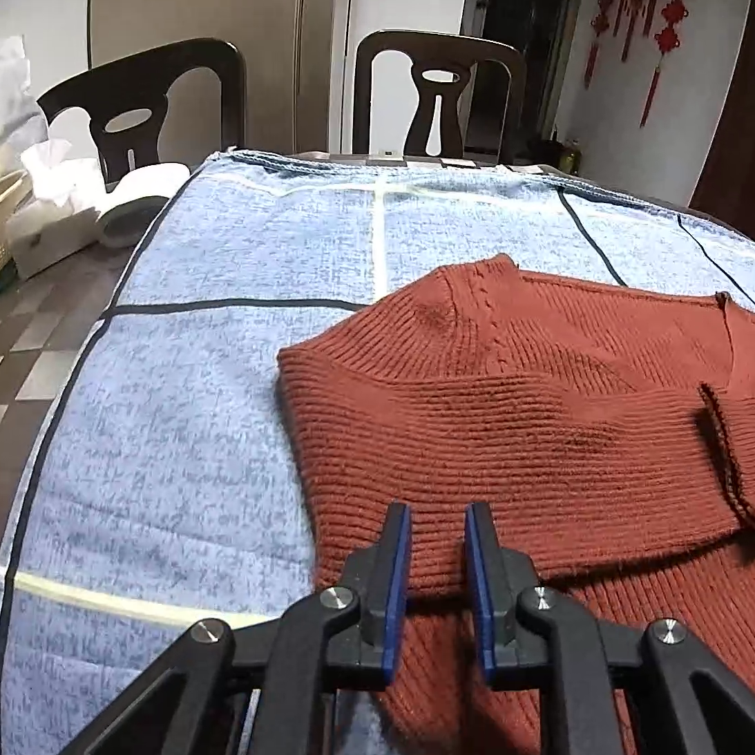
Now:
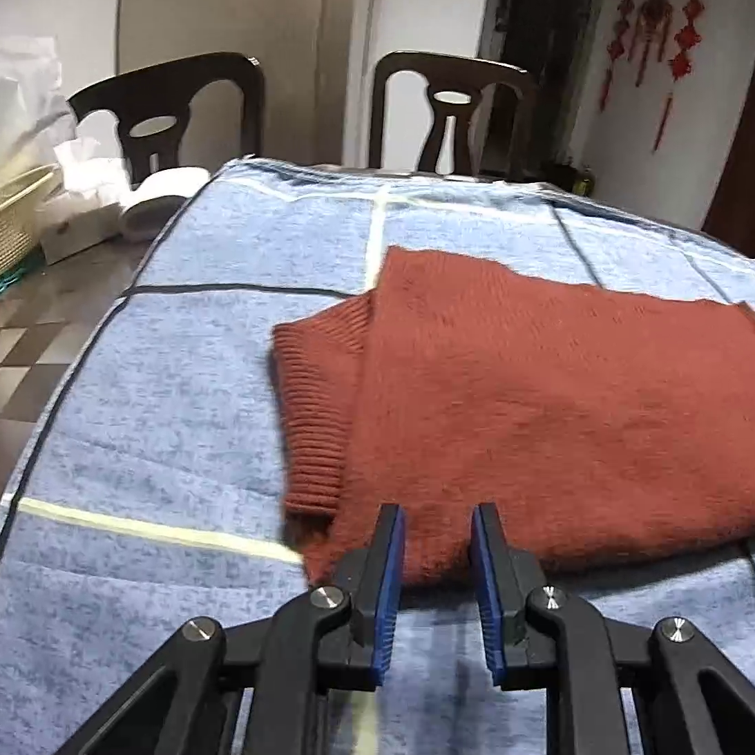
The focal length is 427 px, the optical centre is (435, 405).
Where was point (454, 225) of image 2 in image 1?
[462, 217]
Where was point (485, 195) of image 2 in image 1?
[491, 182]
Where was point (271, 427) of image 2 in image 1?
[289, 479]
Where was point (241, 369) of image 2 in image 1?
[245, 405]
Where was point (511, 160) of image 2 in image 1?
[503, 139]
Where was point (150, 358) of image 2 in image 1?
[140, 396]
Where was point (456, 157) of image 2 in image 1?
[443, 136]
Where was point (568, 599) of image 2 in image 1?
on the gripper
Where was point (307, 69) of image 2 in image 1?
[287, 52]
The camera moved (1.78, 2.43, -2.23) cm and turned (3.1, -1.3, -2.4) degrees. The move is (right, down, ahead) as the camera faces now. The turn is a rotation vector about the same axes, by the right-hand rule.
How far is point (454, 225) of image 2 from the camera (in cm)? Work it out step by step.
Same point in image 1: (462, 217)
Lens distortion: too large to triangulate
Depth ≈ 34.0 cm
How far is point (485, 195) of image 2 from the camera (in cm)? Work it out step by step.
Same point in image 1: (491, 182)
Lens distortion: too large to triangulate
Depth ≈ 38.3 cm
